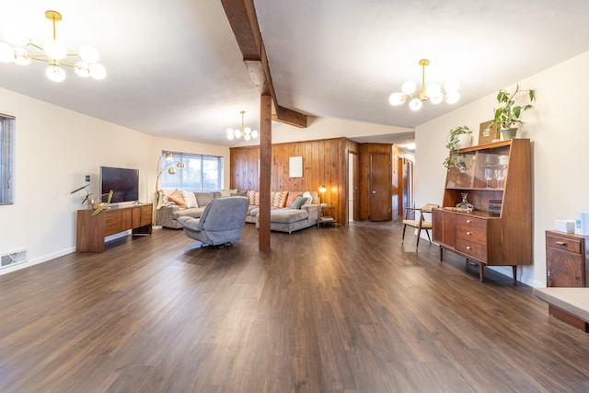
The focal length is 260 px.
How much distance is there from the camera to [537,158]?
2.96 metres

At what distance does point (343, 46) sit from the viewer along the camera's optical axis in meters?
3.04

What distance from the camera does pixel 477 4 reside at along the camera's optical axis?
6.78 ft

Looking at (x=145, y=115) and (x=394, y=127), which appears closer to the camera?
(x=145, y=115)

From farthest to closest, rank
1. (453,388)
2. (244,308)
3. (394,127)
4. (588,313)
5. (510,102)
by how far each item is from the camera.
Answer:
(394,127)
(510,102)
(244,308)
(453,388)
(588,313)

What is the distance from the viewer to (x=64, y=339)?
6.32 feet

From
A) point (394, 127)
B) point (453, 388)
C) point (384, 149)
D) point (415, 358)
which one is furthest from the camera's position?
point (384, 149)

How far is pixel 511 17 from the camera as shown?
214 cm

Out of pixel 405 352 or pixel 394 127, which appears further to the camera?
pixel 394 127

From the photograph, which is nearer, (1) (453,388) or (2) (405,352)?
(1) (453,388)

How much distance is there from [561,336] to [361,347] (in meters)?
1.56

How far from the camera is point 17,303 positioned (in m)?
2.50

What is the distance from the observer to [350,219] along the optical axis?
816 cm

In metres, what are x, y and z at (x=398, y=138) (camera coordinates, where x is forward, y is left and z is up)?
(7.48, -2.96, 1.66)

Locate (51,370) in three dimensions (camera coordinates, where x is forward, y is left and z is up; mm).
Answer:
(1602, 1487, -1067)

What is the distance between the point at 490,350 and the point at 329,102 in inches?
182

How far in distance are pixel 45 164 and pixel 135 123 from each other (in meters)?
2.25

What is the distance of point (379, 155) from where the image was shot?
8398 mm

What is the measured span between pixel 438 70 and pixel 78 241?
596 centimetres

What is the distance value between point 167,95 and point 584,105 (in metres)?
5.58

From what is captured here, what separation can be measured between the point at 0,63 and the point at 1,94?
1.95ft

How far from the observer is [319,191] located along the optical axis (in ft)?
25.7

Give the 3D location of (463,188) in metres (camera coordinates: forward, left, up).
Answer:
(3.80, -2.46, 0.12)
